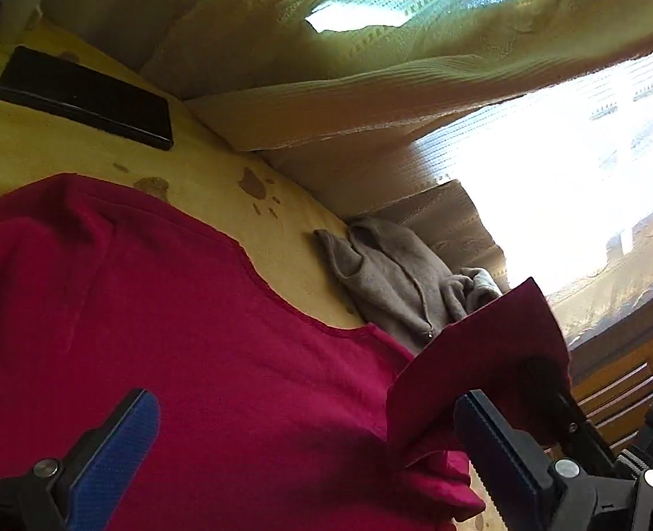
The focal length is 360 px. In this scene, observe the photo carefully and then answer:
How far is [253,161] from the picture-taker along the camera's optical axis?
0.38 meters

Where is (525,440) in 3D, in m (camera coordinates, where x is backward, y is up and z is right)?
(-0.076, -0.045, 0.053)

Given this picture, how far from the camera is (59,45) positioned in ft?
0.69

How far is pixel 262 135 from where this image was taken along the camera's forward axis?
329mm

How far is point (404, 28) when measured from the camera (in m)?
0.28

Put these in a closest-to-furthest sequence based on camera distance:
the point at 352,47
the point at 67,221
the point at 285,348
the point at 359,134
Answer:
the point at 67,221 → the point at 285,348 → the point at 352,47 → the point at 359,134

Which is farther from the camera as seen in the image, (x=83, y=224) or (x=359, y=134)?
(x=359, y=134)

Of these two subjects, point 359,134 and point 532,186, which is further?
point 532,186

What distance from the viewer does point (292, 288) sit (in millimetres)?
313

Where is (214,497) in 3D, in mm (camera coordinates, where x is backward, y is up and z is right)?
(-145, -114, -54)

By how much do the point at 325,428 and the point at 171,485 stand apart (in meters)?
0.13

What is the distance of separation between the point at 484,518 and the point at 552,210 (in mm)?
506

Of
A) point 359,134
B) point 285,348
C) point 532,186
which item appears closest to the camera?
point 285,348

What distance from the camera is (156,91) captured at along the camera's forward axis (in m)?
0.30

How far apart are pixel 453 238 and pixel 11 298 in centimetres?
58.6

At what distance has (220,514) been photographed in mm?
141

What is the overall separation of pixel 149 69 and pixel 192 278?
0.23 meters

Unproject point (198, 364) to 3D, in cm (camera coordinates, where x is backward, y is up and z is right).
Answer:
(-18.8, -5.6, -7.2)

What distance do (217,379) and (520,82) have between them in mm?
315

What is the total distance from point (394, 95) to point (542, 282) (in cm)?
65.3

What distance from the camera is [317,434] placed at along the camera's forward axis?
0.23 meters

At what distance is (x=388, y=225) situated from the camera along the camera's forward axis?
500 millimetres

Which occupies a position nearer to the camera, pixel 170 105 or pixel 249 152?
pixel 170 105
